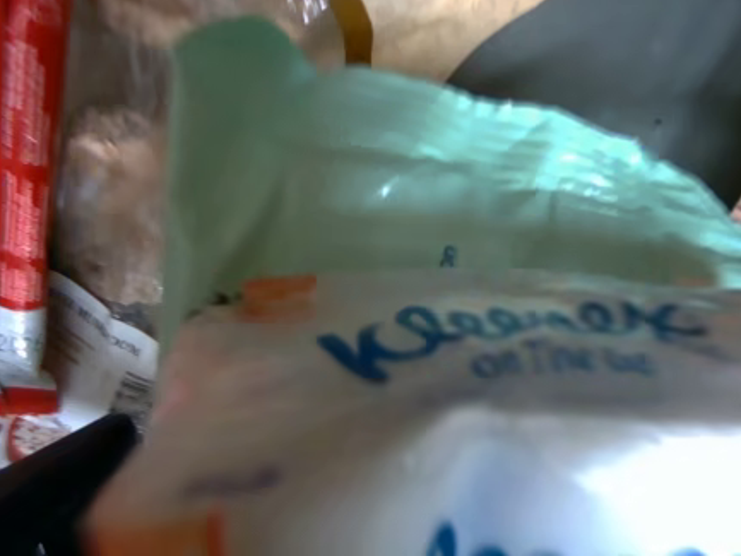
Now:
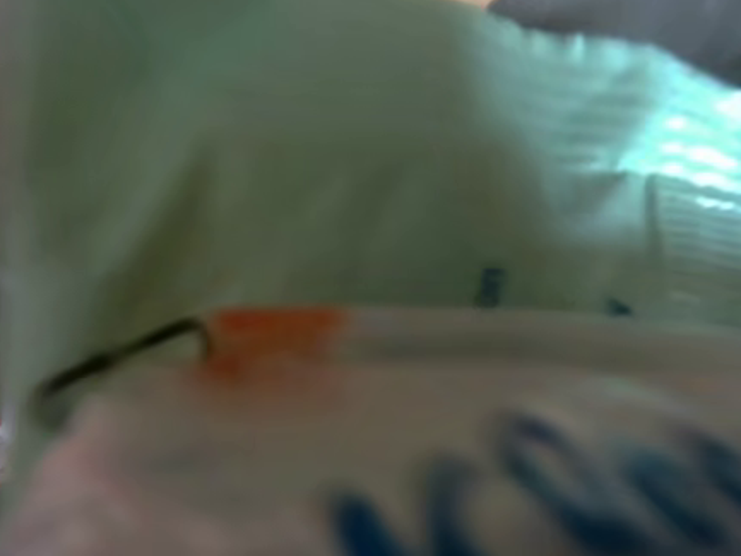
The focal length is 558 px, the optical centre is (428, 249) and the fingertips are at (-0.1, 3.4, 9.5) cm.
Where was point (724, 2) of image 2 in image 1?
[673, 46]
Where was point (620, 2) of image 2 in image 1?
[585, 48]
